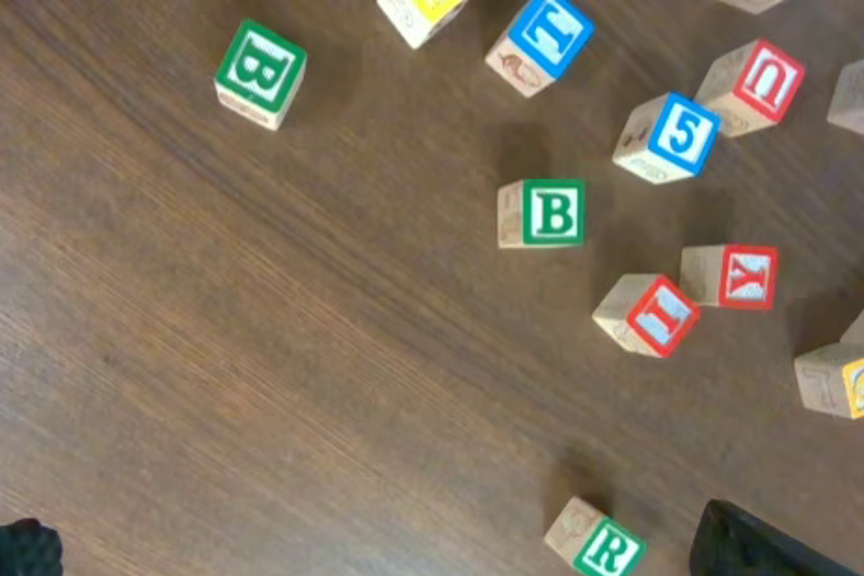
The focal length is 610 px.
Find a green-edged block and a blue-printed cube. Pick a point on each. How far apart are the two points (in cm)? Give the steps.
Green-edged block: pixel (611, 552), depth: about 29.9 cm
Blue-printed cube: pixel (669, 133), depth: about 28.3 cm
Difference in the image plane: about 20.4 cm
Depth difference = 29.9 - 28.3 = 1.6 cm
Straight-line distance = sqrt(difference in the image plane^2 + depth difference^2) = sqrt(20.4^2 + 1.6^2) = 20.5 cm
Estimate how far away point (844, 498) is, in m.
0.351
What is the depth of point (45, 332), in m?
0.282
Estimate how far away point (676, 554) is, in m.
0.339
